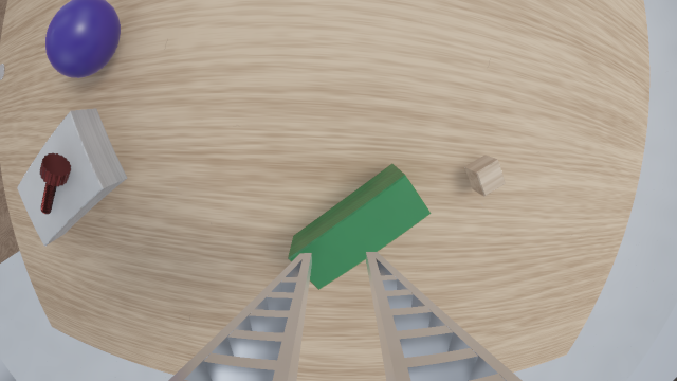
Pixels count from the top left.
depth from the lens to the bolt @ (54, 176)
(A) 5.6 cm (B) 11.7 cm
(B) 11.7 cm
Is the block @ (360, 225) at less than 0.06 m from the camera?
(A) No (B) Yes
(A) No
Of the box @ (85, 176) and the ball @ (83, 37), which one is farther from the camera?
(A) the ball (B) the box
(B) the box
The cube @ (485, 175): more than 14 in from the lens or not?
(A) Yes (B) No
(B) No
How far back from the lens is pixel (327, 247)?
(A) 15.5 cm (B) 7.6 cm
(A) 15.5 cm
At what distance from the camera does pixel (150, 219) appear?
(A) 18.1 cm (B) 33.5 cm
(A) 18.1 cm
